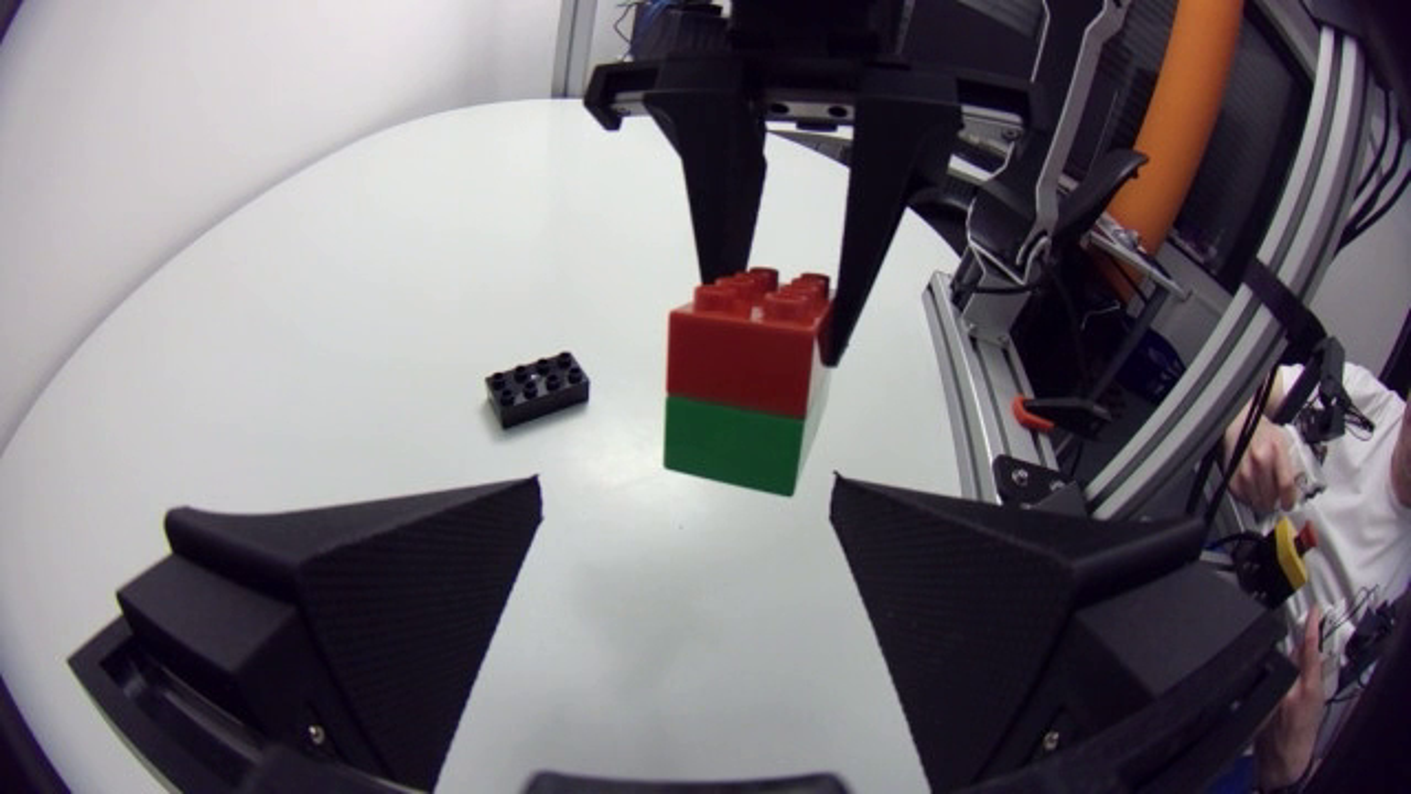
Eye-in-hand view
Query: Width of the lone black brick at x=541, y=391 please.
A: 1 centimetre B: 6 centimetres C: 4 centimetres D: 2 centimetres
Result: C: 4 centimetres
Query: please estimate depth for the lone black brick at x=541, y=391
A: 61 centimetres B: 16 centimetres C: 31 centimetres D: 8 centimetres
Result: C: 31 centimetres
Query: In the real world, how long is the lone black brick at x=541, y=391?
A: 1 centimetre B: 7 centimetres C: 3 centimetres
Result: B: 7 centimetres
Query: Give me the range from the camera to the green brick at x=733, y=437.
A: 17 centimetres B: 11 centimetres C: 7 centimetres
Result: B: 11 centimetres
